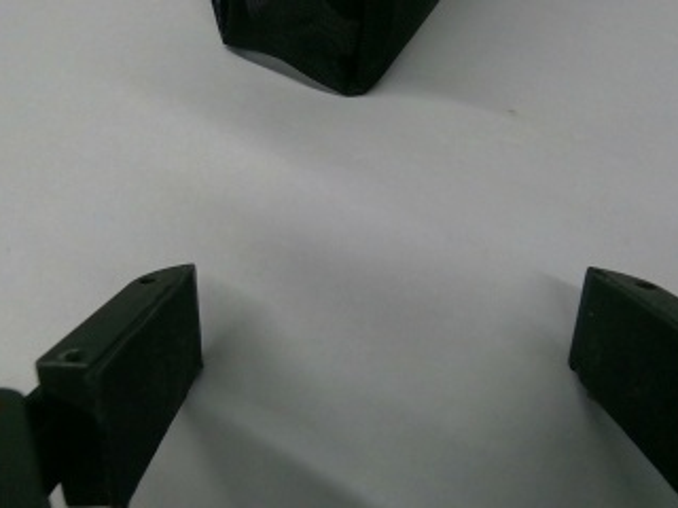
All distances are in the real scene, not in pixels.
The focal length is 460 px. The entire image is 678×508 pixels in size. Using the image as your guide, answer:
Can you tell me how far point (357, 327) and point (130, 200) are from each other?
0.237 ft

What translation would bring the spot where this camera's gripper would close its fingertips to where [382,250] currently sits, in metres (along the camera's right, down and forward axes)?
(0.002, -0.009, 0.007)

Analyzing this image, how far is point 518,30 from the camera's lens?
16.2 centimetres

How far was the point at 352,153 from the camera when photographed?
13.5 cm

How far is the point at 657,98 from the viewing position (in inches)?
5.77

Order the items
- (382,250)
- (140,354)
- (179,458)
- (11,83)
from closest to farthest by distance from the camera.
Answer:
1. (140,354)
2. (179,458)
3. (382,250)
4. (11,83)

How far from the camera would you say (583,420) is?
96mm

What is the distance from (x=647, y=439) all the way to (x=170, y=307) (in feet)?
0.265

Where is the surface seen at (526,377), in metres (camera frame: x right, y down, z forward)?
(0.043, 0.028, 0.105)

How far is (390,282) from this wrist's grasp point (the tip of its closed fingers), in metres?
0.005

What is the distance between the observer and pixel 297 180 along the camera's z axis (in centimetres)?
13.0

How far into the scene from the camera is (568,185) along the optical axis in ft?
0.427

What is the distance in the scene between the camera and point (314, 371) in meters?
0.105

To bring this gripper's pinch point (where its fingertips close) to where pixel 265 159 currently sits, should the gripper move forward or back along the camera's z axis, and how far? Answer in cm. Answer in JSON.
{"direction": "forward", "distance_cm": 2.1}

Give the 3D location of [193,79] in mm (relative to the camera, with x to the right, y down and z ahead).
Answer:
(-47, -57, 149)

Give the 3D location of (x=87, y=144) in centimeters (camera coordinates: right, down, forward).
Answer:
(-7.5, -3.2, 13.6)

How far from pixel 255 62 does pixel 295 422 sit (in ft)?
0.378

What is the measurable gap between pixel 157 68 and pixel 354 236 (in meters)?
0.090

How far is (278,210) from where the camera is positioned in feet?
0.411

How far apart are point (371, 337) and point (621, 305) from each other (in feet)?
0.171

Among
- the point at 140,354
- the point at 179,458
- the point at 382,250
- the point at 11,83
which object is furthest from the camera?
the point at 11,83

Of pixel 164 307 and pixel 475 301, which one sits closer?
pixel 164 307

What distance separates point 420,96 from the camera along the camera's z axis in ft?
0.479

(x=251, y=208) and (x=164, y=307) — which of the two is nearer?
(x=164, y=307)

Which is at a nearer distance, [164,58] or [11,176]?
[11,176]

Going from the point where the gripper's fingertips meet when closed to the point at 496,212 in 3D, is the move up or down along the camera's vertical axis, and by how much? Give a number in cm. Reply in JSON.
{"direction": "up", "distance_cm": 2.0}

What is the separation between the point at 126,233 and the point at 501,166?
0.348ft
